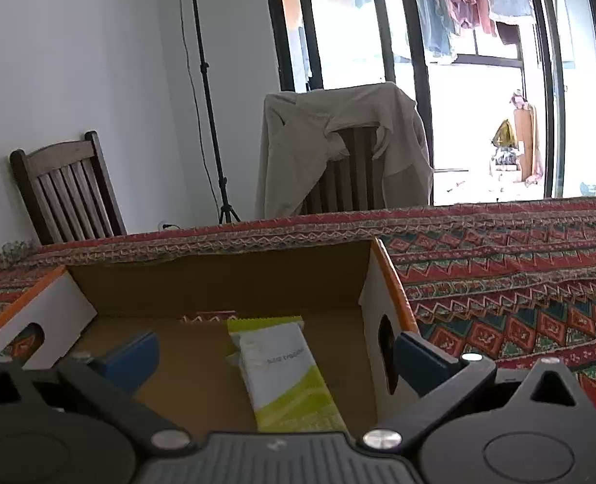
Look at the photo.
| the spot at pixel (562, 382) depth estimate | 0.066 m |
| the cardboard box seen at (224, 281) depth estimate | 0.323 m |
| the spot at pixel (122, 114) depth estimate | 1.261 m |
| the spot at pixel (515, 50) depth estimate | 2.843 m |
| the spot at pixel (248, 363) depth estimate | 0.212 m |
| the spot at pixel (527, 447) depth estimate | 0.047 m |
